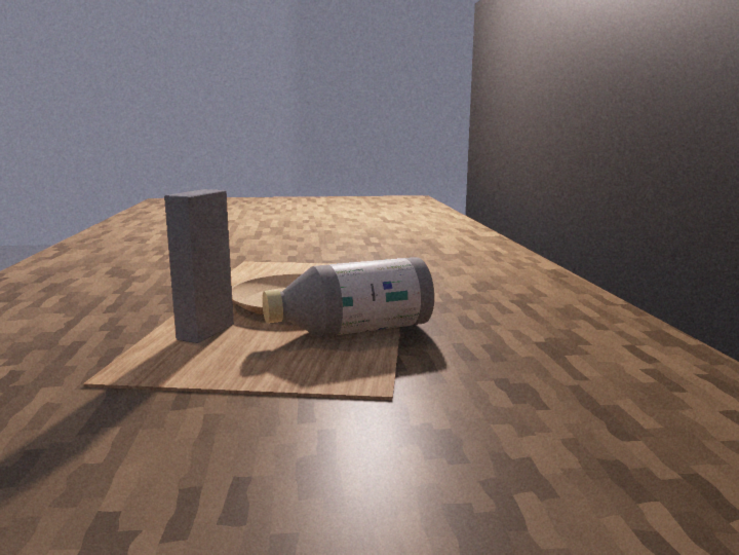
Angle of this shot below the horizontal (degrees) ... 14 degrees
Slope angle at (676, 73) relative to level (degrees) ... 90 degrees
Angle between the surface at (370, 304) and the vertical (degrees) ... 4 degrees
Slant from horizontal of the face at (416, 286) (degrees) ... 65 degrees
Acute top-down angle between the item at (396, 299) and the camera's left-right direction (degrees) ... 22 degrees
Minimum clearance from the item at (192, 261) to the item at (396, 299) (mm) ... 47 millimetres
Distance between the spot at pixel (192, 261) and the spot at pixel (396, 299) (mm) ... 190 millimetres
